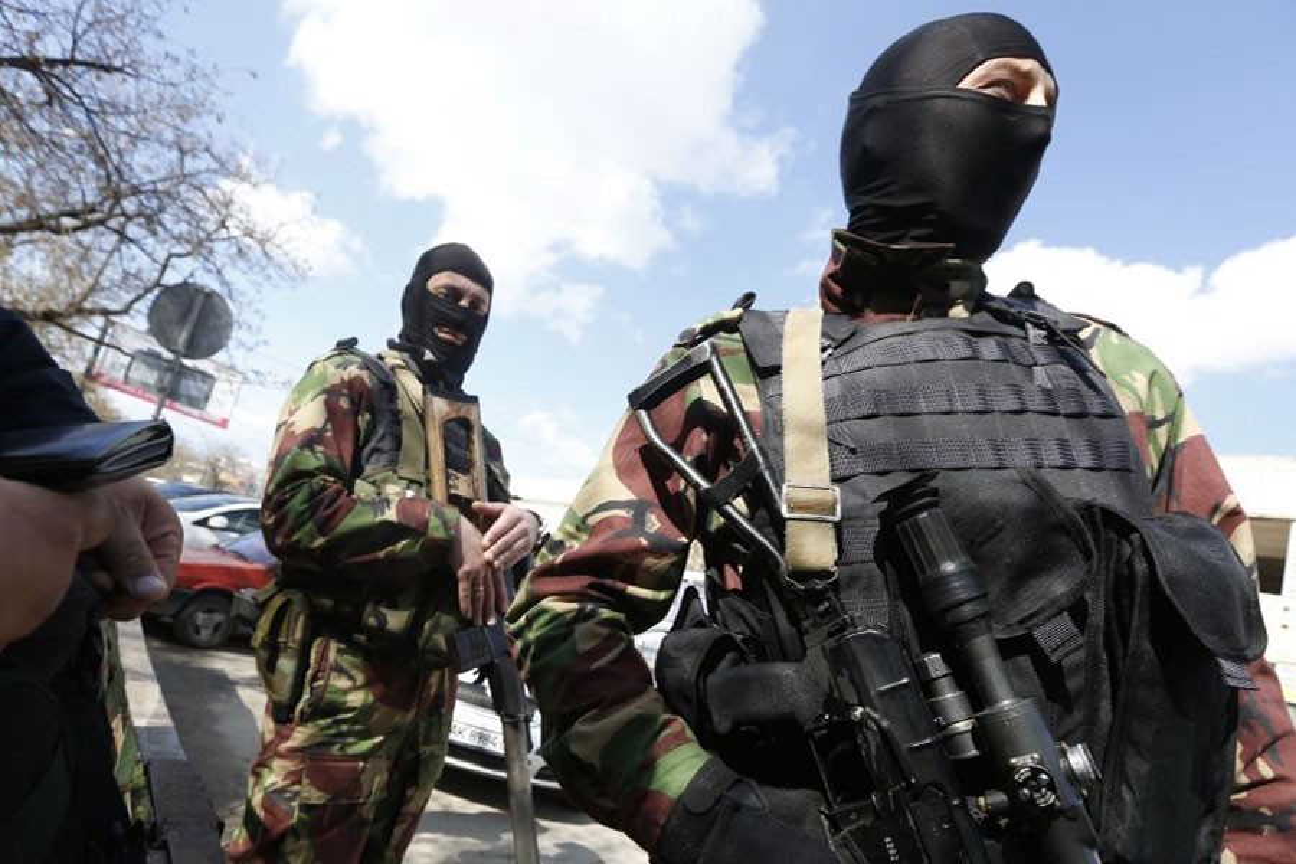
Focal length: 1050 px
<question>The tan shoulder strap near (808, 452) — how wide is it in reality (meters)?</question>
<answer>0.03</answer>
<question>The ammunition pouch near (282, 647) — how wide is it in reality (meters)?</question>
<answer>0.09</answer>
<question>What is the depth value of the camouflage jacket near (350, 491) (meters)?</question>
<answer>1.67</answer>
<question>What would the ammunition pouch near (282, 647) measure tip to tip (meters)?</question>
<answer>0.21</answer>
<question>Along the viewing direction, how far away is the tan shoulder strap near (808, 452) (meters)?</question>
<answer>0.91</answer>
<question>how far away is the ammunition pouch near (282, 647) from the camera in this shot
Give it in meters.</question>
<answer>1.61</answer>
